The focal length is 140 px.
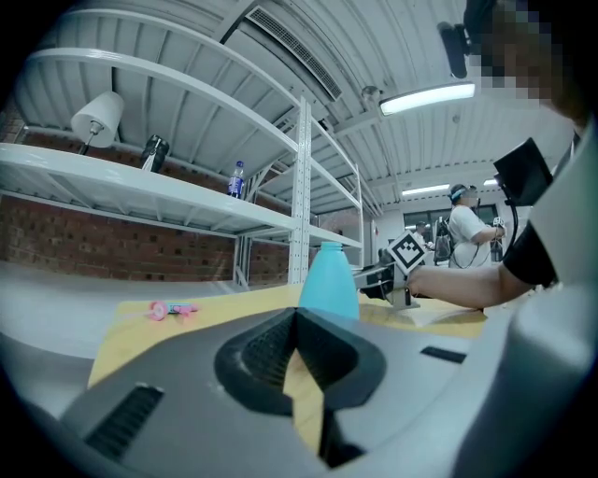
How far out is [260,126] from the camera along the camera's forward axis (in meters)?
0.51

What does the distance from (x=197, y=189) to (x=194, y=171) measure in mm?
774

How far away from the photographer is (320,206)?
1.50 m

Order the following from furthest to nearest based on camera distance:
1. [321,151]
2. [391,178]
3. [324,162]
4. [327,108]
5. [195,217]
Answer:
[391,178], [327,108], [324,162], [321,151], [195,217]

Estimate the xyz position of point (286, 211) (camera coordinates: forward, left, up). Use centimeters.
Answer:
(151.9, 13.1, 29.7)

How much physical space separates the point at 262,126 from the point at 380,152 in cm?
275.8

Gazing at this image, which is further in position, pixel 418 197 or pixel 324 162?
pixel 418 197

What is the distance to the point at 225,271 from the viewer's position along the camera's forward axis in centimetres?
98.0

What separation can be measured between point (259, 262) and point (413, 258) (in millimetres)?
1157

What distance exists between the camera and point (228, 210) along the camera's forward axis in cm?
39.2

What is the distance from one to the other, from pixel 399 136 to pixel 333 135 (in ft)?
4.12

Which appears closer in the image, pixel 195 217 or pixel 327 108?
pixel 195 217

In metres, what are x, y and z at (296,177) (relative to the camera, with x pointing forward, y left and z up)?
(0.657, 0.008, 0.298)

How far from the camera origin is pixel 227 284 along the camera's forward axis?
83.9cm

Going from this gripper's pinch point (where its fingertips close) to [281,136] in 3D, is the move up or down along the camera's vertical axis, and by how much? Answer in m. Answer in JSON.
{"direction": "up", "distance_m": 0.542}

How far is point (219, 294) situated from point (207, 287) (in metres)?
0.15

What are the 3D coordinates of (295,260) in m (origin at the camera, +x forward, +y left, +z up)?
(0.603, 0.012, -0.093)

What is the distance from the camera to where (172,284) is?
0.61 meters

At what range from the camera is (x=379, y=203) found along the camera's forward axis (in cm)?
458.1

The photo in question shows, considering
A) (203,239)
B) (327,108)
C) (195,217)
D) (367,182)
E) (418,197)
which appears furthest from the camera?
(418,197)

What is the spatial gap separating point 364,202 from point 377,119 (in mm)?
2595

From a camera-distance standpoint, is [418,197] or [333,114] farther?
[418,197]

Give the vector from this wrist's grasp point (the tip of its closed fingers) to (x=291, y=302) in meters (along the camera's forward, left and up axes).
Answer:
(0.244, 0.025, -0.115)

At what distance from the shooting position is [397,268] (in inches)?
9.21

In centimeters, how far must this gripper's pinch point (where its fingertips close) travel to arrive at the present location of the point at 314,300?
3.9

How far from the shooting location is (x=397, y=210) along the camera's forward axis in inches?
173.57

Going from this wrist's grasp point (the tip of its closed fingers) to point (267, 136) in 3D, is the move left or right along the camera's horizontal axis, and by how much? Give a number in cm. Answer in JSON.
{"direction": "left", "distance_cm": 16.1}
